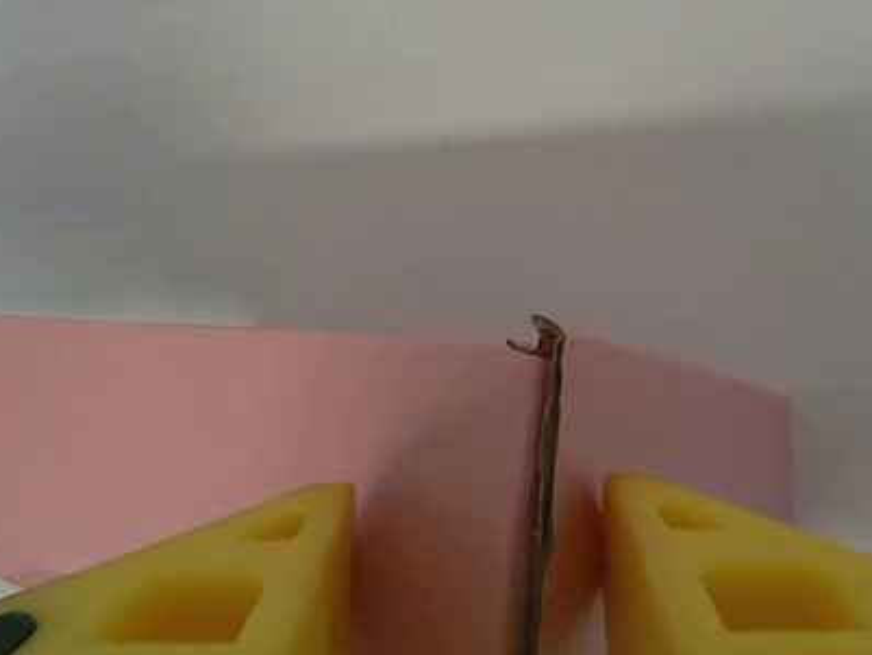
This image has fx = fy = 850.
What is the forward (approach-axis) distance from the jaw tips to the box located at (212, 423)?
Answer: 1.9 cm
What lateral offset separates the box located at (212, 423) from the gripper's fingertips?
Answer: Left by 3.6 cm
